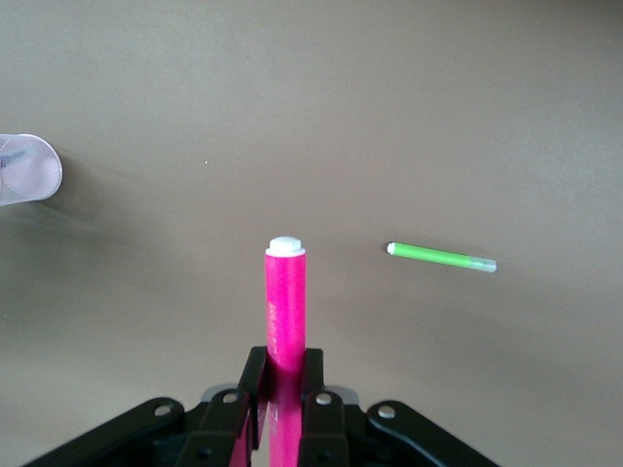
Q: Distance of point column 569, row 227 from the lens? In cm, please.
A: 45.1
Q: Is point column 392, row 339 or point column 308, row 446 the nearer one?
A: point column 308, row 446
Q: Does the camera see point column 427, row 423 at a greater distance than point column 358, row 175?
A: No.
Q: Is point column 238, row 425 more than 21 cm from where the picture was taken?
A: No.
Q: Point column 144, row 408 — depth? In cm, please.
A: 11.1
